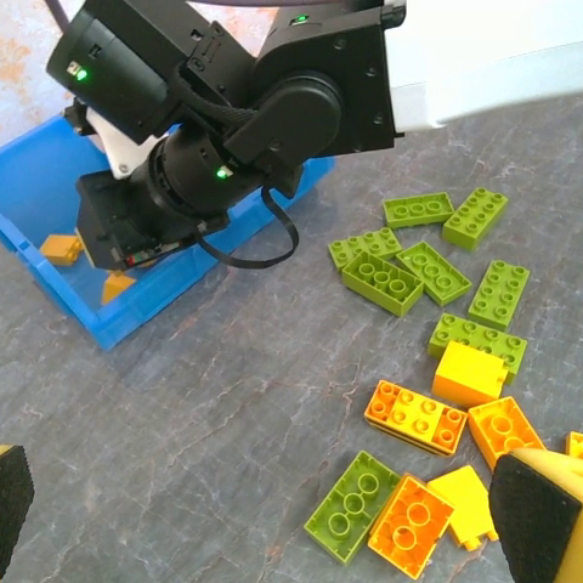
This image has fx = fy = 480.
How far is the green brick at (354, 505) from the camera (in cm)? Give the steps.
Actual size ≈ 6.4 cm
Edges: (324, 547), (383, 466)
Apparent size = sqrt((383 - 324)^2 + (547 - 466)^2) = 100 px
Distance from the camera = focal length * actual size / apparent size = 480 * 6.4 / 100 = 30.7 cm
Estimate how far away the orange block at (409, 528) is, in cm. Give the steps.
Actual size ≈ 4.8 cm
Edges: (390, 561), (432, 491)
Apparent size = sqrt((432 - 390)^2 + (561 - 491)^2) = 82 px
Distance from the camera = focal length * actual size / apparent size = 480 * 4.8 / 82 = 28.1 cm
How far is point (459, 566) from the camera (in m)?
0.290
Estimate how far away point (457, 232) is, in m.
0.439
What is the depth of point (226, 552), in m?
0.318
